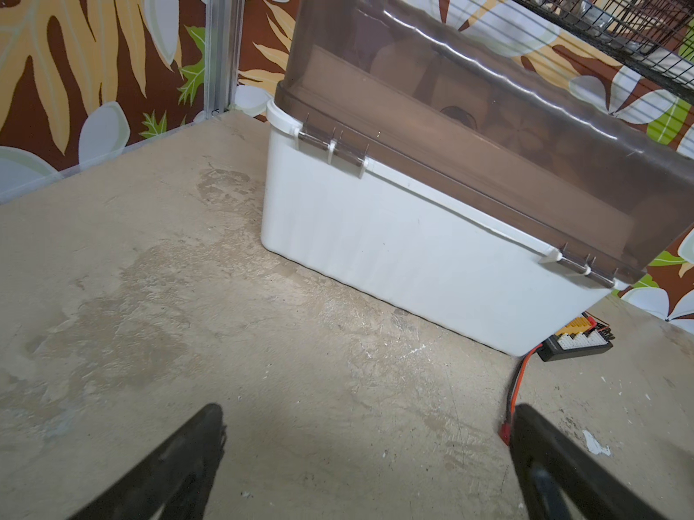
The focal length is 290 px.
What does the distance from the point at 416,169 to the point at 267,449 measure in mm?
204

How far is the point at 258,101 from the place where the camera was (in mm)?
541

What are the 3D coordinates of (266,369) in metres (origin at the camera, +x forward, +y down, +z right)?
(0.225, 0.077, -0.060)

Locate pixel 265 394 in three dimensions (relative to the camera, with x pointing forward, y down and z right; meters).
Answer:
(0.213, 0.090, -0.057)

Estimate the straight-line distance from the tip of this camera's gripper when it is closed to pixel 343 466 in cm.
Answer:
13.0

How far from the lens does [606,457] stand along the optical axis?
0.27 metres

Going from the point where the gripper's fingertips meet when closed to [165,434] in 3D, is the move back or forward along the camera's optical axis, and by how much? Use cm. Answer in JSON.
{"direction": "forward", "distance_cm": 8.7}

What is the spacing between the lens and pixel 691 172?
177mm

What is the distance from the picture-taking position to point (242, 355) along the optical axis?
22.7 cm

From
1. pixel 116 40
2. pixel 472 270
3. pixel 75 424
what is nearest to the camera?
pixel 75 424

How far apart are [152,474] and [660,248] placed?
1.045 ft

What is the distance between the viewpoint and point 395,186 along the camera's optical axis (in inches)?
8.70

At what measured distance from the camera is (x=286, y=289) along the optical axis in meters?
0.28

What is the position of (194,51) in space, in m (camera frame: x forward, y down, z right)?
(0.459, -0.297, -0.231)

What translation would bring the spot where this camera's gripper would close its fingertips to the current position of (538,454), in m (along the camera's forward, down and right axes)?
(-0.018, 0.000, 0.047)

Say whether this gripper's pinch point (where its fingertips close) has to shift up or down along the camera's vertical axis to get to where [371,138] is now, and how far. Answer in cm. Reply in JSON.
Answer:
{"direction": "up", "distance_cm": 13.1}

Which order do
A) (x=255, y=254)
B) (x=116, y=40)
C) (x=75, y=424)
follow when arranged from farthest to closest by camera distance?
(x=116, y=40) > (x=255, y=254) > (x=75, y=424)

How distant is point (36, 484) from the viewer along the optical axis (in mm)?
154

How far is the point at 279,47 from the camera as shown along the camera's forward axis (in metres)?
0.48

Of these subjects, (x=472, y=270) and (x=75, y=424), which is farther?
(x=472, y=270)

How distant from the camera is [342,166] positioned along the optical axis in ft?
0.73

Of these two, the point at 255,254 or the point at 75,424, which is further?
the point at 255,254

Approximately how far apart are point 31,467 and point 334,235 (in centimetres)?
21.7

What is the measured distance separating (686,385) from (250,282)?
2.064 feet

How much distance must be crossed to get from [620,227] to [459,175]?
0.411 feet

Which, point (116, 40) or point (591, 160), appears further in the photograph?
point (116, 40)

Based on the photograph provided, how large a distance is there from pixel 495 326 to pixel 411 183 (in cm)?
17.3
